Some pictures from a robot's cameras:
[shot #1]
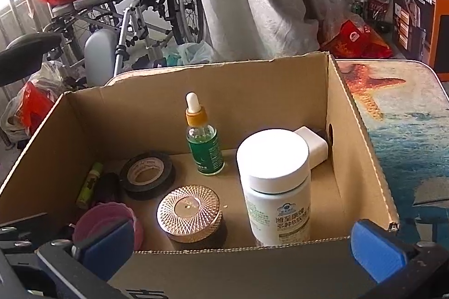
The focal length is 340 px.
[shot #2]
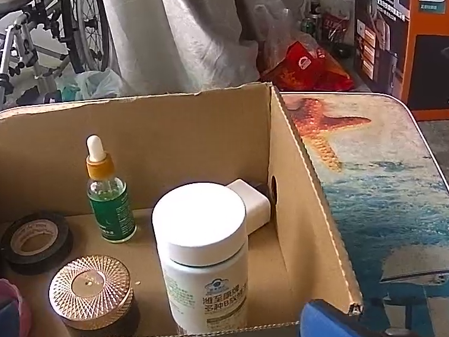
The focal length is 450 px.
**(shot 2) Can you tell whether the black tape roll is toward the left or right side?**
left

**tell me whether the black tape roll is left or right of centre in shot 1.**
left

